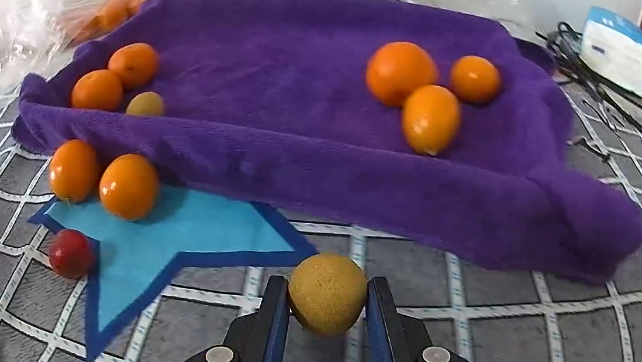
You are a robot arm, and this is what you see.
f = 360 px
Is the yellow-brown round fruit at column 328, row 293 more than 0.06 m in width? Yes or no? no
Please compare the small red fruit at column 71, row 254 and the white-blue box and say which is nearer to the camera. small red fruit
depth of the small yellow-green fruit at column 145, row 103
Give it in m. 0.20
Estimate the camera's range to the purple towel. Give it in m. 0.21
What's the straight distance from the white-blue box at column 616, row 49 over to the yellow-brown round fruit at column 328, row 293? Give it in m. 0.39
